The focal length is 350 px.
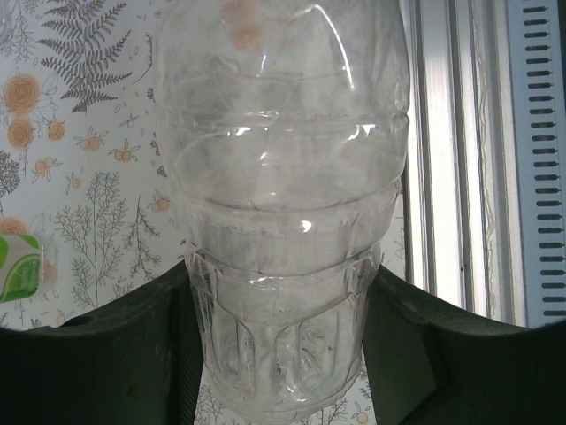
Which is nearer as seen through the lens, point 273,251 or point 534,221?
point 273,251

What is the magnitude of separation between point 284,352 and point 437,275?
231 millimetres

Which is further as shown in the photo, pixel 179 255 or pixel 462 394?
pixel 179 255

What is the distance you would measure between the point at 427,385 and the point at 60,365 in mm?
67

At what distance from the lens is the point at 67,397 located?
55 mm

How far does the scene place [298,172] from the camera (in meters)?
0.082

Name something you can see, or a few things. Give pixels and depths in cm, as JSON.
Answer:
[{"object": "colourless bottle", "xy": [280, 221], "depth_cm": 8.4}]

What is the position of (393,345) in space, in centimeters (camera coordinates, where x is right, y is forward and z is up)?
(3.0, 9.2, -3.5)

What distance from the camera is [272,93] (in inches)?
3.23

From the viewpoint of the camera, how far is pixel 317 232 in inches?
3.40

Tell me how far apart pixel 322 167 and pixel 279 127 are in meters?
0.014

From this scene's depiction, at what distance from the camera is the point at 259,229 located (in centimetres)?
8.5

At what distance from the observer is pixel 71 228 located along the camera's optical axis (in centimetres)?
33.3

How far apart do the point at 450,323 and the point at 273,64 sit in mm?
70

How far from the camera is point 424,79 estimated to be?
11.87 inches

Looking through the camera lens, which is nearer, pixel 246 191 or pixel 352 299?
pixel 246 191

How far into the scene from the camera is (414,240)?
29.4 cm

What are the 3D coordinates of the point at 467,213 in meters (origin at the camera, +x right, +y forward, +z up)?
(0.158, 0.290, 0.000)
